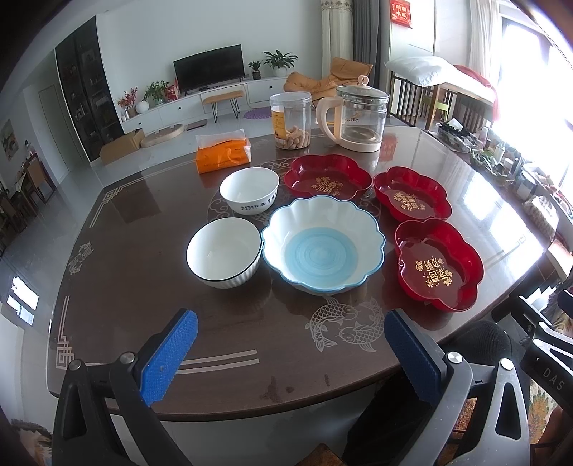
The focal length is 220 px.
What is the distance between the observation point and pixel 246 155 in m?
0.53

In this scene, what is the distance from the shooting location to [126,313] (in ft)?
0.97

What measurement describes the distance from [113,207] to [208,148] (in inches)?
13.63

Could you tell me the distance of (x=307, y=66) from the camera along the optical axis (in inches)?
86.46

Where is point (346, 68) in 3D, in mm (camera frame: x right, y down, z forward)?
(612, -1931, 1754)

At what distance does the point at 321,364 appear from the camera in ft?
0.82

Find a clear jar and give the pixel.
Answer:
[290, 120]

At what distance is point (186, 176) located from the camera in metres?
0.55

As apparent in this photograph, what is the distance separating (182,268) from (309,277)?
220 millimetres

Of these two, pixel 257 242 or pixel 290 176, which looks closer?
pixel 257 242

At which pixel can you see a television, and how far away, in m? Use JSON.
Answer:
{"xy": [210, 72], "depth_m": 1.993}

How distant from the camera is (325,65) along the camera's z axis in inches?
81.15

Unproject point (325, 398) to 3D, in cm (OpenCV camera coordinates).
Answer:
(4.5, 19.3, 22.9)

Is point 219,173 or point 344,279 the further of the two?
point 219,173

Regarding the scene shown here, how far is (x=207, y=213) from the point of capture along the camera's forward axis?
439 millimetres

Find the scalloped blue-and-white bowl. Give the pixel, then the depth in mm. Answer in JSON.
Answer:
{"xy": [324, 247], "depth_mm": 352}

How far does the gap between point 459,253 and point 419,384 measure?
36.0cm

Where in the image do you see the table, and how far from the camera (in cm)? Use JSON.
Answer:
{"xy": [143, 287], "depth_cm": 33.0}

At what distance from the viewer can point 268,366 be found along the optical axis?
0.25 m

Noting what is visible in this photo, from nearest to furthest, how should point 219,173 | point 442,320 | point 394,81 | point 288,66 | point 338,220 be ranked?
1. point 442,320
2. point 338,220
3. point 219,173
4. point 394,81
5. point 288,66

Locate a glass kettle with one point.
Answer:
[360, 120]

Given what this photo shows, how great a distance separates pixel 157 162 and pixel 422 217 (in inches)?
88.31

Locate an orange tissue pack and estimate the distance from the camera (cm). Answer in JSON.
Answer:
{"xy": [224, 154], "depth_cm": 52.2}
